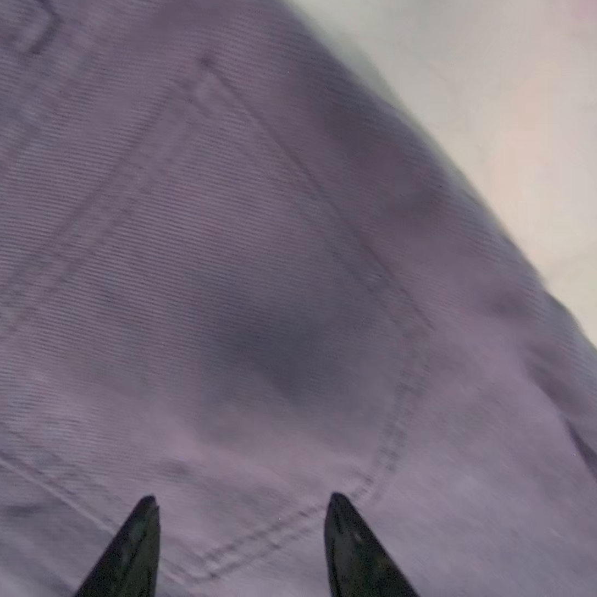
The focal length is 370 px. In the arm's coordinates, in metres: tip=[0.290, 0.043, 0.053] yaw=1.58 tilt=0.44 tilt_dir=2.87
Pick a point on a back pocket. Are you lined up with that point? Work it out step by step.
Back pocket: pixel (211, 309)
Going straight down, the gripper lands at: (231, 425)
Error right in the image ≈ -0.007 m
Error up in the image ≈ 0.040 m
Image right, in the arm's axes = (cos(yaw), sin(yaw)) = (cos(1.58), sin(1.58)) = (-0.009, 1.000)
Image up, in the arm's axes = (-sin(yaw), cos(yaw)) = (-1.000, -0.009)
Move = error right × image right + error up × image up = -0.007 × (-0.009, 1.000) + 0.040 × (-1.000, -0.009) = (-0.040, -0.007) m
New position = tip + move = (0.290, 0.043) + (-0.040, -0.007) = (0.250, 0.036) m
Distance to move = √((-0.040)² + (-0.007)²) = 0.041 m
Lined up (within 0.02 m)? 0.041 ≥ 0.02, so no
